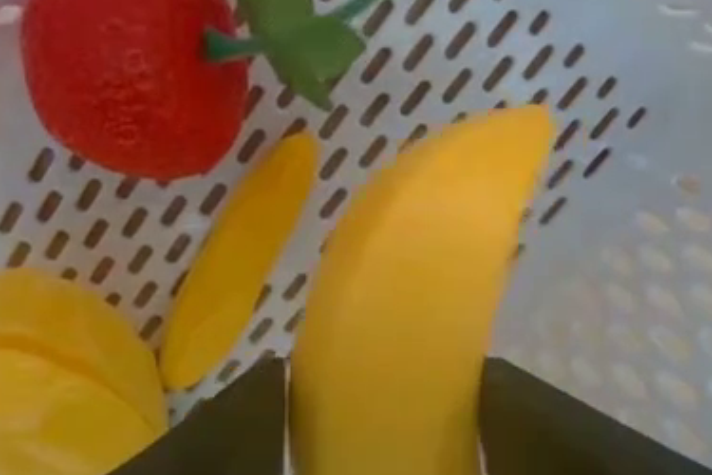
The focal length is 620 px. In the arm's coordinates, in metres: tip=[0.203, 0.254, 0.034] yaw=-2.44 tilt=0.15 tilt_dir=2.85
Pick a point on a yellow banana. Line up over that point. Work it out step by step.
Yellow banana: pixel (405, 344)
Going straight down, the gripper lands at: (391, 374)
Gap right in the image: about 0.000 m
Gap up in the image: about 0.014 m
Image right, in the arm's axes = (cos(yaw), sin(yaw)) = (cos(-2.44), sin(-2.44)) = (-0.764, -0.645)
Image up, in the arm's axes = (-sin(yaw), cos(yaw)) = (0.645, -0.764)
Move = gap right * image right + gap up * image up = 0.000 * (-0.764, -0.645) + 0.014 * (0.645, -0.764) = (0.009, -0.011) m
New position = tip + move = (0.203, 0.254) + (0.009, -0.011) = (0.212, 0.243) m
Distance to move = sqrt(0.009^2 + (-0.011)^2) = 0.014 m
Lined up before moving (within 0.02 m)? 0.014 < 0.02, so yes
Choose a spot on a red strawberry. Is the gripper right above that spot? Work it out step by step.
Red strawberry: pixel (139, 50)
Going straight down, the gripper lands at: (391, 374)
Gap right in the image: about -0.040 m
Gap up in the image: about 0.053 m
Image right, in the arm's axes = (cos(yaw), sin(yaw)) = (cos(-2.44), sin(-2.44)) = (-0.764, -0.645)
Image up, in the arm's axes = (-sin(yaw), cos(yaw)) = (0.645, -0.764)
Move = gap right * image right + gap up * image up = -0.040 * (-0.764, -0.645) + 0.053 * (0.645, -0.764) = (0.065, -0.015) m
New position = tip + move = (0.203, 0.254) + (0.065, -0.015) = (0.268, 0.239) m
Distance to move = sqrt(0.065^2 + (-0.015)^2) = 0.067 m
Lined up (within 0.02 m)? 0.067 >= 0.02, so no
